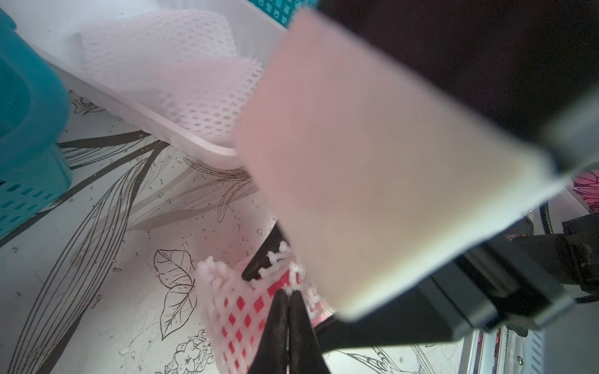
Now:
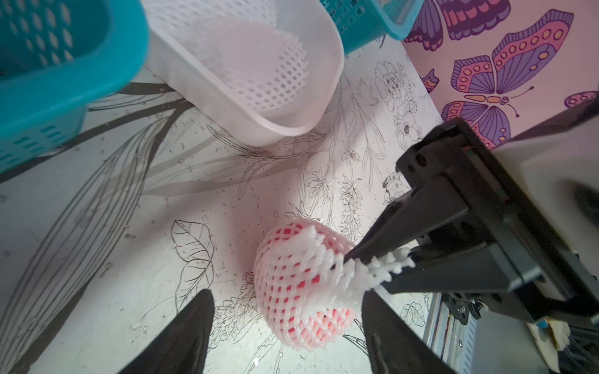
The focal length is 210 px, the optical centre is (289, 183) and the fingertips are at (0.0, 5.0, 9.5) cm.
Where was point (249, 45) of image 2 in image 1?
[201, 80]
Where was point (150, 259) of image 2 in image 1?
[135, 289]
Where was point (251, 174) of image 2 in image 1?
[230, 196]
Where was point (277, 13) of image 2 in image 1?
[235, 42]
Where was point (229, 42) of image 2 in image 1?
[183, 84]
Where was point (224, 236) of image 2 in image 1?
[205, 260]
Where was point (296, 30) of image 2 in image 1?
[255, 50]
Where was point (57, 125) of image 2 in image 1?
[34, 187]
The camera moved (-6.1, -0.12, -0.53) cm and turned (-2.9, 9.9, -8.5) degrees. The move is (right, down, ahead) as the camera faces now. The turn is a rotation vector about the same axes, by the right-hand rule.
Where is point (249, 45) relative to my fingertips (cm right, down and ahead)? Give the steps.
Match in image 1: (201, 80)
Lens distortion: small
Without the rotation = (201, 80) rotated by (2.9, -9.9, 8.5) degrees = (171, 40)
Disparity in x = 171 - 249 = -78 px
Pixels from centre = 171 - 289 = -118 px
Depth = (focal length × move right - pixels from centre × move ahead) / disparity = (210 × (-6.1) - (-118) × (-0.53)) / (-78) = (-1281 - 62.54) / (-78) = -1343.54 / (-78) = 17.2 cm
Right of the camera ≈ -3.3 cm
Down from the camera ≈ -10.6 cm
Offset = (right, down, depth) - fingertips = (-3.3, -10.6, 17.2) - (0.0, 5.0, 9.5) = (-3.3, -15.6, 7.7) cm
If I closed now, would that point be between the fingertips? no
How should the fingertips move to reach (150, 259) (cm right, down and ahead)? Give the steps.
Match in image 1: (135, 289)
Lens distortion: small
Without the rotation = (135, 289) rotated by (2.9, -9.9, 8.5) degrees = (59, 263)
Disparity in x = 59 - 150 = -91 px
Pixels from centre = 59 - 289 = -230 px
Depth = (focal length × move right - pixels from centre × move ahead) / disparity = (210 × (-6.1) - (-230) × (-0.53)) / (-91) = (-1281 - 121.9) / (-91) = -1402.9 / (-91) = 15.4 cm
Right of the camera ≈ -10.2 cm
Down from the camera ≈ 5.3 cm
Offset = (right, down, depth) - fingertips = (-10.2, 5.3, 15.4) - (0.0, 5.0, 9.5) = (-10.2, 0.3, 5.9) cm
If I closed now, would that point be between the fingertips? no
